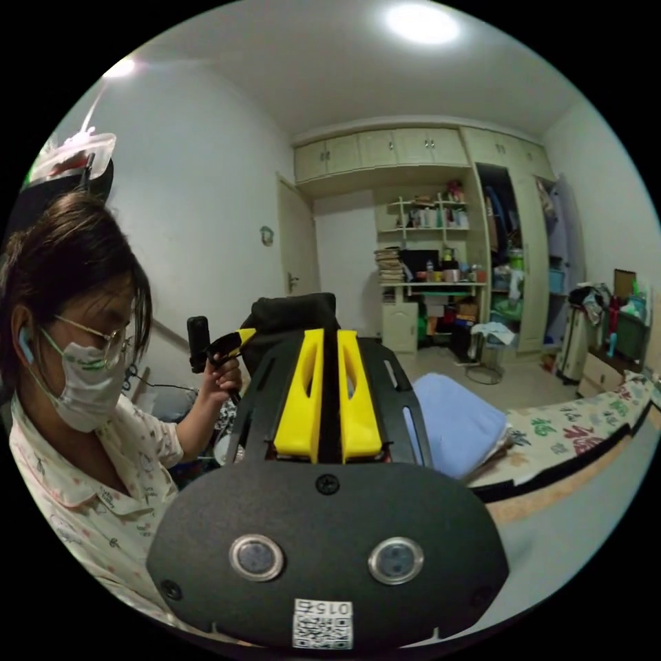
Input: Give the 3D distance separating point (454, 341) and point (397, 343). Use centimetres.
Output: 85 centimeters
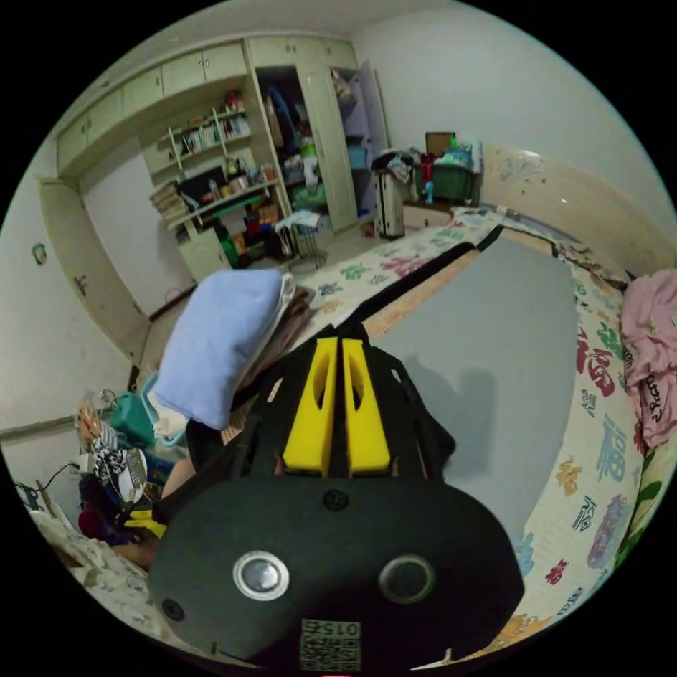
Input: Give the 3D distance separating point (322, 246) and point (308, 174). Use centimetres.
Output: 93 centimeters
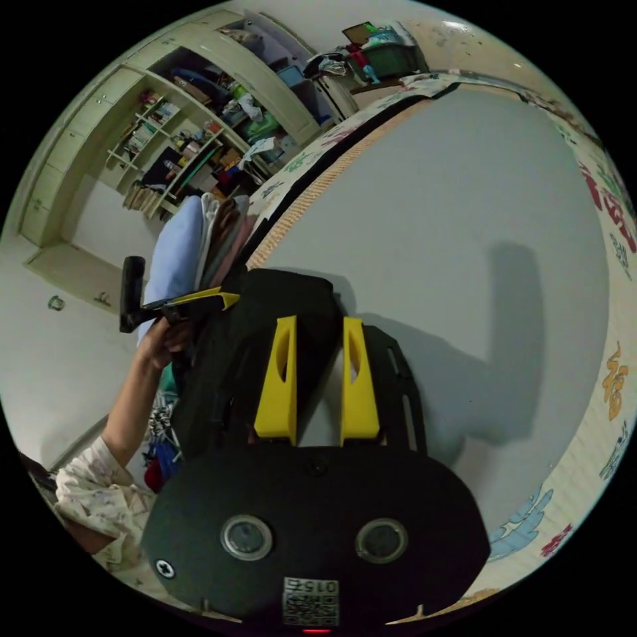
Input: Give the 3D distance separating point (284, 244) and point (415, 210). Use centimetres.
Output: 22 centimeters
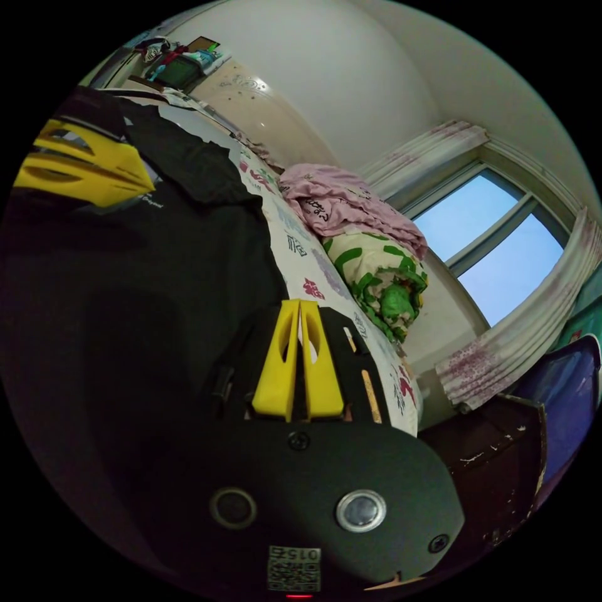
Input: Give the 3D distance separating point (394, 204) and point (277, 214). Use centimetres.
Output: 172 centimeters
